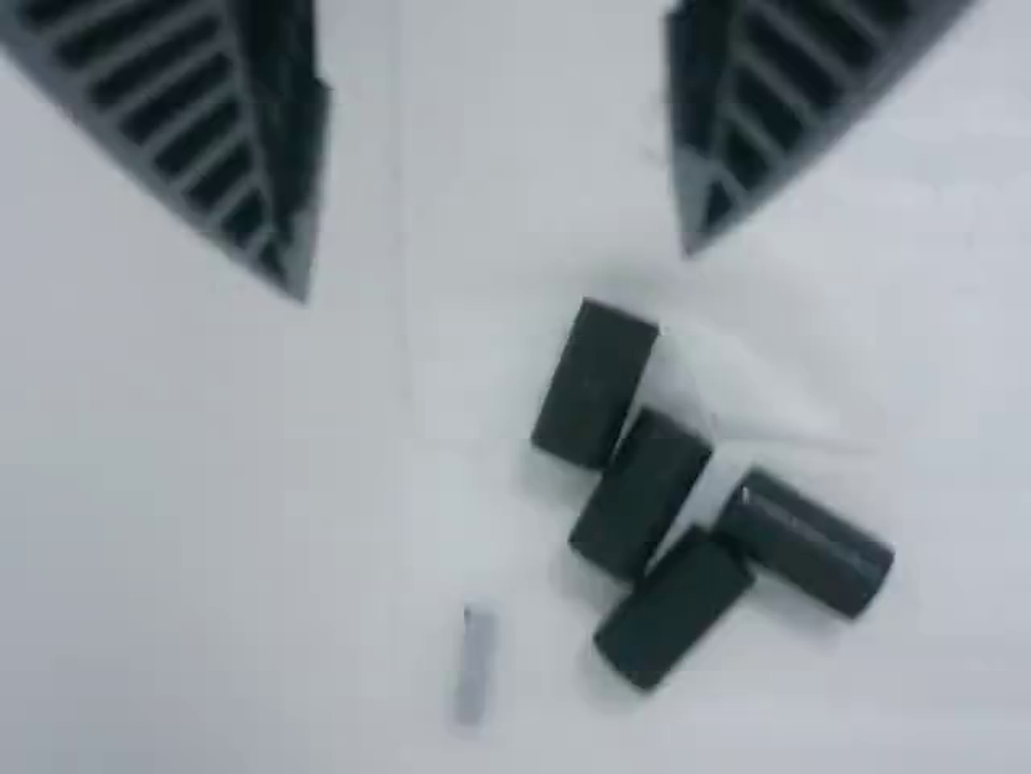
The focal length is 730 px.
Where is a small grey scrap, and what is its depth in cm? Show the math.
Position in the image: (477, 661)
Edges: (468, 726), (482, 609)
Span in pixels = √((482 - 468)² + (726 - 609)²) = 118 px
Physical span ≈ 4.8 cm
Distance = focal length × physical span / span in pixels = 730 × 4.8 / 118 = 29.7 cm
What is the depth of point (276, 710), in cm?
31.6
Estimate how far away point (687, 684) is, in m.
0.302
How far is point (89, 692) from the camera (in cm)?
32.4
